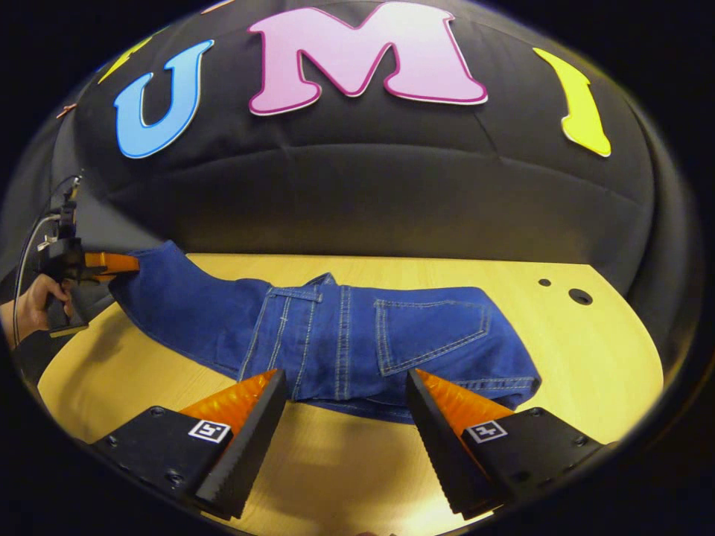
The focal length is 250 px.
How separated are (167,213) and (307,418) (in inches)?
24.99

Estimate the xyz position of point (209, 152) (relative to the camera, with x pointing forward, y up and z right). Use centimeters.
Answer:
(34.8, 26.0, -28.4)

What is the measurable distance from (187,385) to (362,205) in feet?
1.370

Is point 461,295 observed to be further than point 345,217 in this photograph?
No

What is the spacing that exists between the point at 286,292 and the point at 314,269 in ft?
0.587

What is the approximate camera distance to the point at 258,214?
45.0 centimetres

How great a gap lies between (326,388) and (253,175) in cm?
41.1

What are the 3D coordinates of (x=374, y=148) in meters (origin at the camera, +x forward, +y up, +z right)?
(0.327, 0.210, 0.028)

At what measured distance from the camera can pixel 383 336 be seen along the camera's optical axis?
0.244 m

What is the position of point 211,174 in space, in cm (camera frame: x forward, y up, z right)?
(38.4, 22.0, -29.4)

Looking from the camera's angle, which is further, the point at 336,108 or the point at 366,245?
the point at 366,245

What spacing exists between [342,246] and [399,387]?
13.91 inches

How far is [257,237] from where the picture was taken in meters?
0.504

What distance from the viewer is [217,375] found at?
229 mm

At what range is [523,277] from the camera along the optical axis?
14.71 inches

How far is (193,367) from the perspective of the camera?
235 mm

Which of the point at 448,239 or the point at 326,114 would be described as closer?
the point at 326,114

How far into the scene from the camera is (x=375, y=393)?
18.9cm

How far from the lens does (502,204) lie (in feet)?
1.145

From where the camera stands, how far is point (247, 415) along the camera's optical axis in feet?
0.263

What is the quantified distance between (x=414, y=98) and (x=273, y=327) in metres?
0.406
